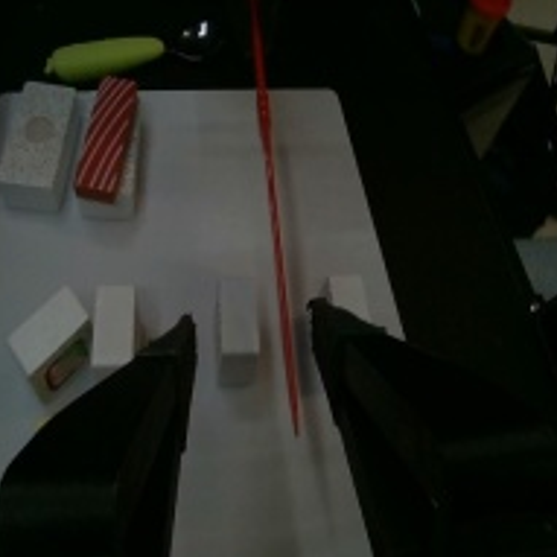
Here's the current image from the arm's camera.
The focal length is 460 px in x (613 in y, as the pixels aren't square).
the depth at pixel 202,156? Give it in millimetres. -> 332
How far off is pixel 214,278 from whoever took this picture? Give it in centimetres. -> 29.5
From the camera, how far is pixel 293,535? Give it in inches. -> 9.6
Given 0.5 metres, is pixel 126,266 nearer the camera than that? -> Yes
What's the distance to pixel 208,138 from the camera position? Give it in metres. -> 0.340
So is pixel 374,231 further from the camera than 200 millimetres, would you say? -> Yes
